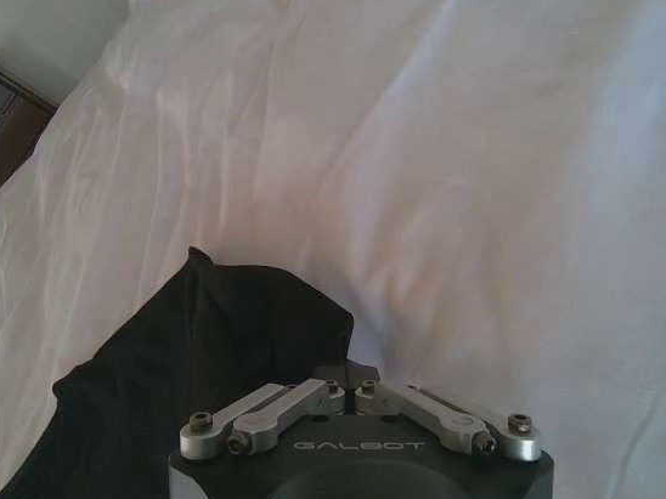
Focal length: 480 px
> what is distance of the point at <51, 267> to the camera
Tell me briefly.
The point at <51, 267> sits about 623 millimetres away.
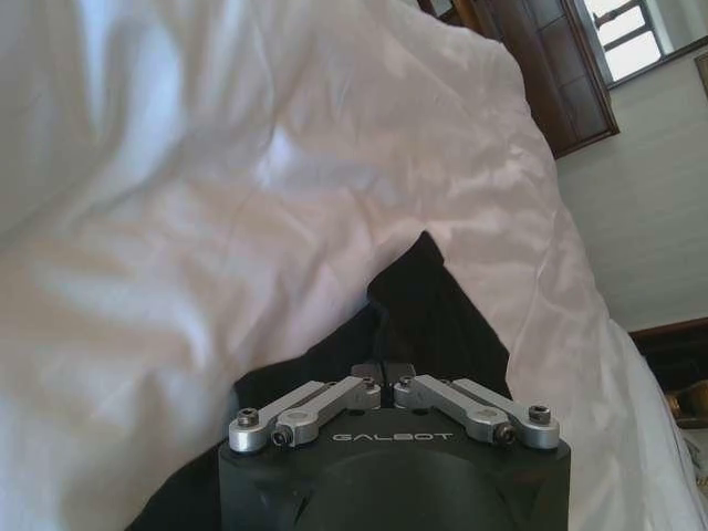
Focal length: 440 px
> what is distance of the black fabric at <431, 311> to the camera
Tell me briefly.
The black fabric at <431, 311> sits about 365 millimetres away.
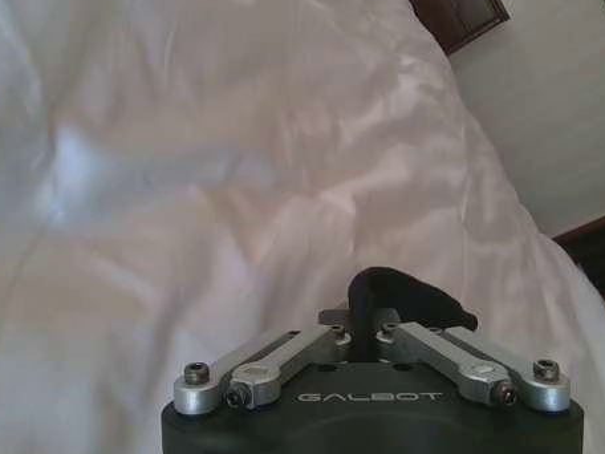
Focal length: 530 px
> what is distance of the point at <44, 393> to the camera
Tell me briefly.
The point at <44, 393> sits about 175 millimetres away.
